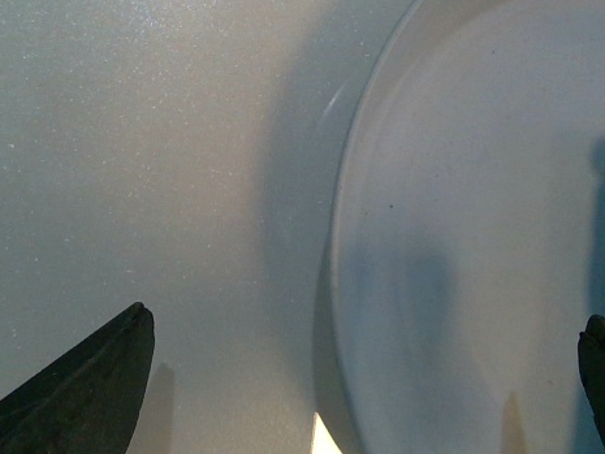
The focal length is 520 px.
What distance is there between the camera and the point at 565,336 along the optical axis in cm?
13.8

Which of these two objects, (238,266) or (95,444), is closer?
(95,444)

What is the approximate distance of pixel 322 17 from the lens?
0.140m

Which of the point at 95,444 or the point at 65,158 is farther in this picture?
the point at 65,158

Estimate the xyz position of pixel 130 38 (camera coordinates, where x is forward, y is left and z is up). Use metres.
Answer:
(0.130, 0.043, 0.048)

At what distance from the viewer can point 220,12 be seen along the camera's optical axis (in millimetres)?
135

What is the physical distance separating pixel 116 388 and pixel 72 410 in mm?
12

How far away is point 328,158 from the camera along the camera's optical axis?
0.442 feet

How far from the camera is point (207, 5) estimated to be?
5.31 inches

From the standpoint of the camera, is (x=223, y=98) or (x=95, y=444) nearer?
(x=95, y=444)

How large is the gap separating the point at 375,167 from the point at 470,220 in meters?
0.029

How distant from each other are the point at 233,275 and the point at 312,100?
0.163ft

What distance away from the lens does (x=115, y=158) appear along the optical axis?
12.7 cm

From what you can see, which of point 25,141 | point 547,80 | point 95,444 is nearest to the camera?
point 95,444

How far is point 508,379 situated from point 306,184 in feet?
0.238

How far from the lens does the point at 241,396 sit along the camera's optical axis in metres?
0.125

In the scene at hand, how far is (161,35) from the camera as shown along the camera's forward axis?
0.433ft

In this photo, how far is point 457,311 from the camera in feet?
0.434

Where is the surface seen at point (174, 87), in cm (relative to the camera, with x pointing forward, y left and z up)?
(13.1, 3.2, 3.5)

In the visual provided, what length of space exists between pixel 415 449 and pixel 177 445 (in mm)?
56

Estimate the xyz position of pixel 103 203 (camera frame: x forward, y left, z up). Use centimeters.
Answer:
(12.5, 4.8, 0.6)

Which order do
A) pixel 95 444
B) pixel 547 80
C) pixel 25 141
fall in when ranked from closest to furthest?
pixel 95 444, pixel 25 141, pixel 547 80

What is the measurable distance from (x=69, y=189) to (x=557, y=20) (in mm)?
140
